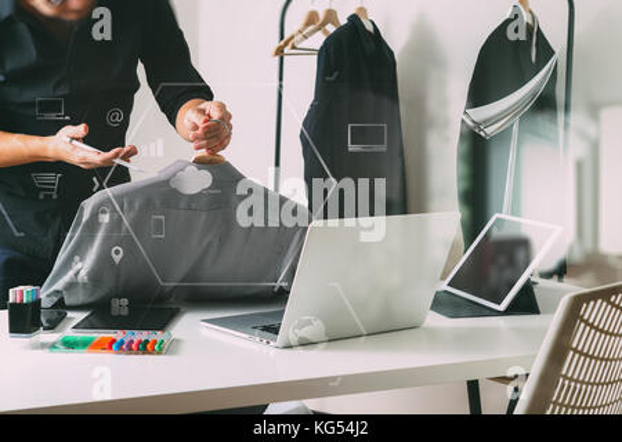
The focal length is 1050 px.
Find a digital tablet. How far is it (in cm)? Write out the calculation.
Pixel: (502, 260)
Endpoints: (460, 296), (549, 224)
Span in pixels = sqrt((549 - 460)^2 + (296 - 224)^2) = 114 px
Physical span ≈ 23.0 cm
Depth = focal length * physical span / span in pixels = 1050 * 23.0 / 114 = 211.8 cm
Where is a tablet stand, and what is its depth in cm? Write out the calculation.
Pixel: (483, 311)
Endpoints: (431, 307), (536, 303)
Span in pixels = sqrt((536 - 431)^2 + (307 - 303)^2) = 105 px
Physical span ≈ 19.9 cm
Depth = focal length * physical span / span in pixels = 1050 * 19.9 / 105 = 199.0 cm
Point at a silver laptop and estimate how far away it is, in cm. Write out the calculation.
Pixel: (357, 282)
Endpoints: (208, 326), (456, 232)
Span in pixels = sqrt((456 - 208)^2 + (326 - 232)^2) = 265 px
Physical span ≈ 44.3 cm
Depth = focal length * physical span / span in pixels = 1050 * 44.3 / 265 = 175.5 cm
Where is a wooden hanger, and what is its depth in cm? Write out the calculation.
Pixel: (300, 31)
Endpoints: (272, 55), (318, 14)
Span in pixels = sqrt((318 - 272)^2 + (55 - 14)^2) = 62 px
Physical span ≈ 16.7 cm
Depth = focal length * physical span / span in pixels = 1050 * 16.7 / 62 = 282.8 cm
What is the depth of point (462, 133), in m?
2.644
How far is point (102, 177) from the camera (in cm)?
257.1
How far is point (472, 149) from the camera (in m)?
2.618
